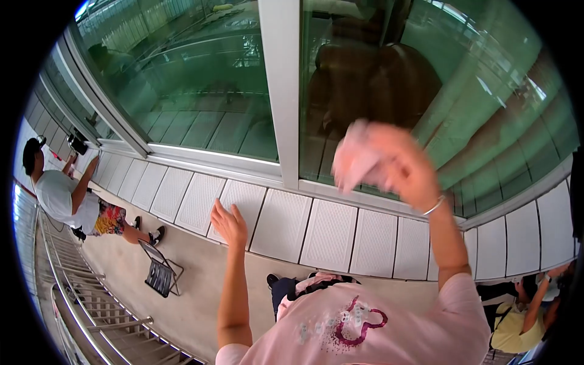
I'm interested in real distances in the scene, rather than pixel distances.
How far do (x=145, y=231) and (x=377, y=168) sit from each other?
2.01 metres

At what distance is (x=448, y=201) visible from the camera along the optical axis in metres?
0.56

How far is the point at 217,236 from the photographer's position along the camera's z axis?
0.51m

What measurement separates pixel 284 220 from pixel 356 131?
0.37 metres

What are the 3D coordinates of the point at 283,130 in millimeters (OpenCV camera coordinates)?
(-29, -111, 315)

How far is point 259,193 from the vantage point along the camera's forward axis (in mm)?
566

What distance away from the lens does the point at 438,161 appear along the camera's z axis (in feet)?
1.50

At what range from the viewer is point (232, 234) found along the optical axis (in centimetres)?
44.2

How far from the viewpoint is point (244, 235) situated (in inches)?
17.51

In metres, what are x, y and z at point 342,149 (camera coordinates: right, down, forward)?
(0.056, -0.058, 0.236)

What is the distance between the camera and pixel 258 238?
1.694ft

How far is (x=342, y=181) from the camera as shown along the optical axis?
0.26 meters

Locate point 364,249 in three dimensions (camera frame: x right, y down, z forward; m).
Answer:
(0.186, 0.160, 0.507)

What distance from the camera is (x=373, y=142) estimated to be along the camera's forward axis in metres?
0.21
